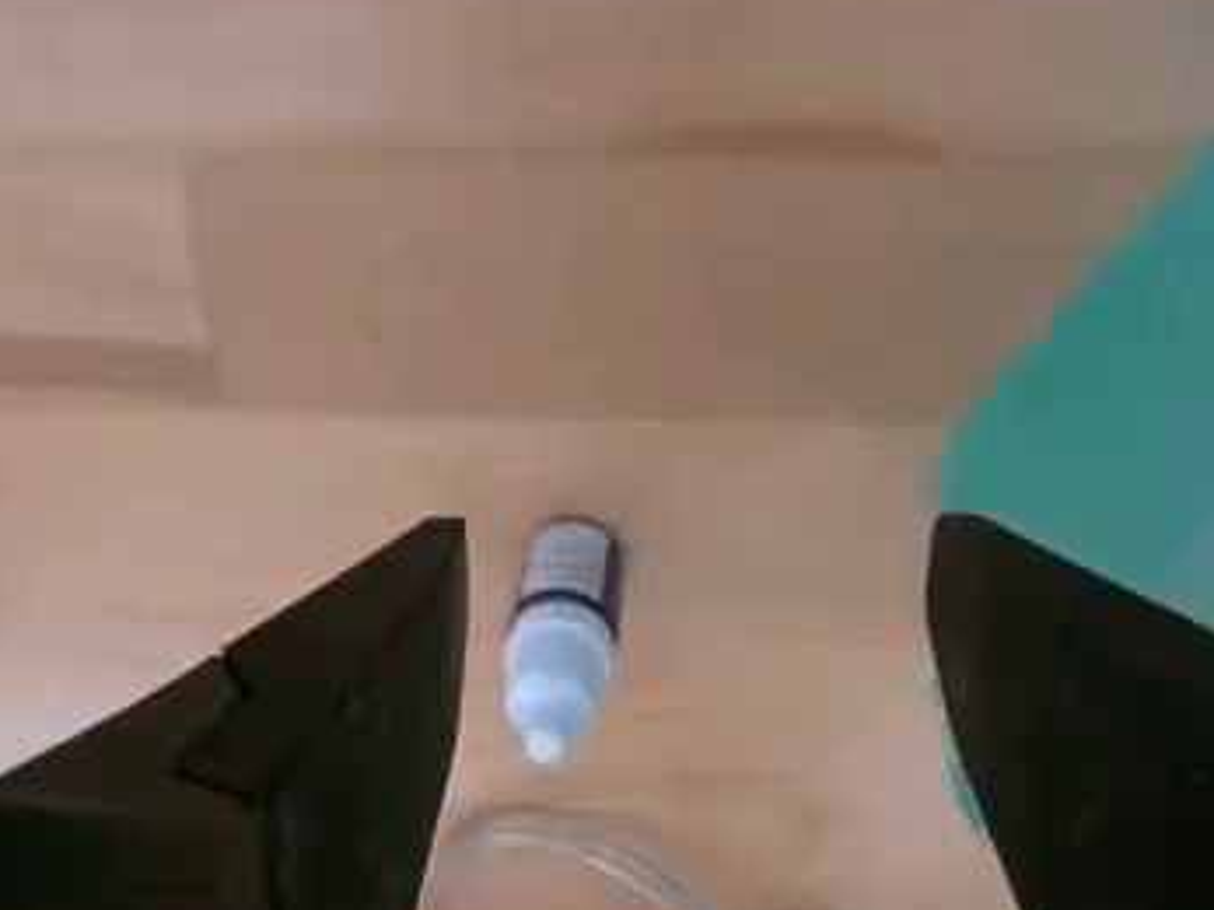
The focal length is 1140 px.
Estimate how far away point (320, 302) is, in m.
0.194
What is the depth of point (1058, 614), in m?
0.079
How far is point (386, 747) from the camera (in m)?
0.076
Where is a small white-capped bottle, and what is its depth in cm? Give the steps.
Location: (561, 652)
Edges: (509, 630), (615, 651)
Apparent size = sqrt((615 - 509)**2 + (651 - 630)**2) = 108 px
True size ~ 1.7 cm
Distance = focal length * true size / apparent size = 1140 * 1.7 / 108 = 17.9 cm
